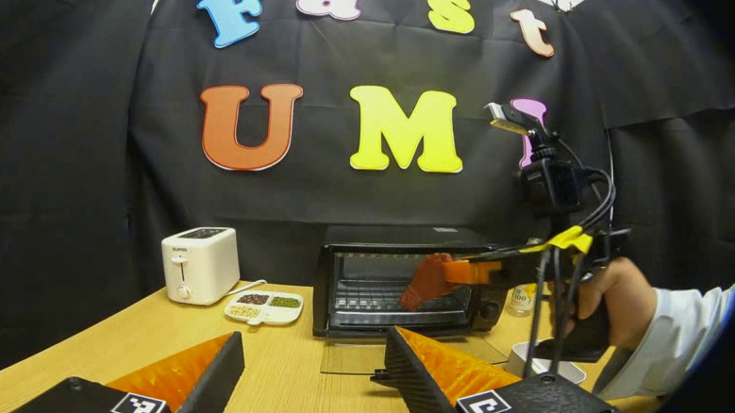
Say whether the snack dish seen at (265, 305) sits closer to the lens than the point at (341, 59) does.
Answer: yes
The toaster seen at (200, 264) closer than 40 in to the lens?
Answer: yes
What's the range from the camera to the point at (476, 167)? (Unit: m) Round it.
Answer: Estimated at 0.87 m.
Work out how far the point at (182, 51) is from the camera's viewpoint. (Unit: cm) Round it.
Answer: It's 69 cm away.
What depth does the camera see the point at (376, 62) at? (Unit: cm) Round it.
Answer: About 85 cm.
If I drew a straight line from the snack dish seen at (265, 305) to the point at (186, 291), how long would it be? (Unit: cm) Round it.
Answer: About 17 cm.
